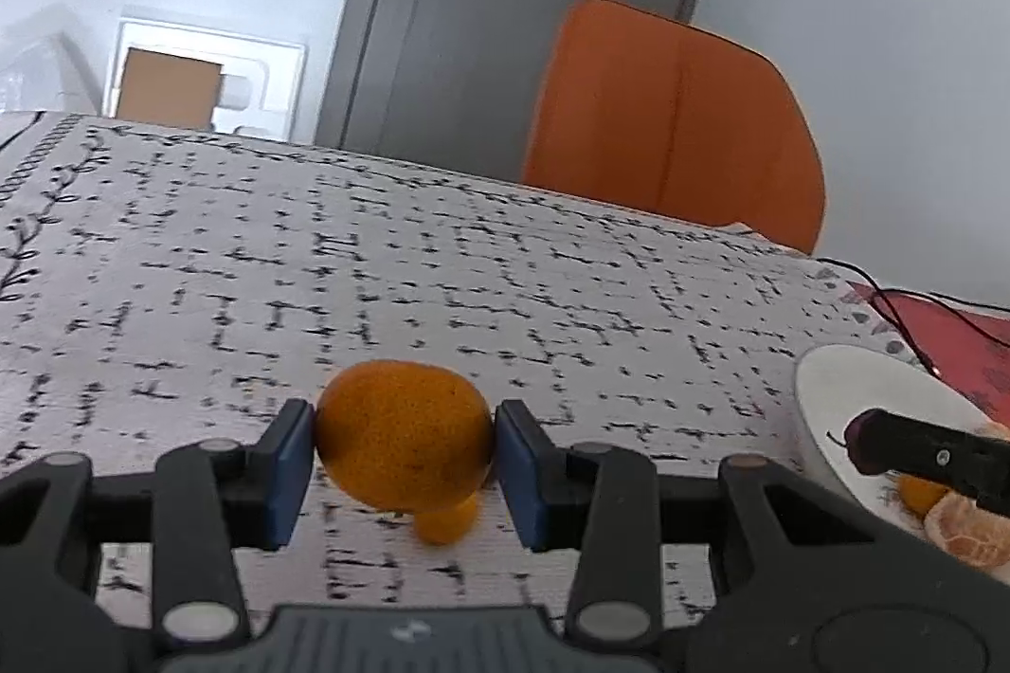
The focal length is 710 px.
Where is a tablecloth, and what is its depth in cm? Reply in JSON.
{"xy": [189, 279], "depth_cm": 33.0}
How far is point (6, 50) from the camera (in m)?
1.56
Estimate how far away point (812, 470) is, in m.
0.27
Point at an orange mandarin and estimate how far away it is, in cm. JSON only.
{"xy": [402, 443], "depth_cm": 13.0}
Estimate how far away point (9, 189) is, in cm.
36.0
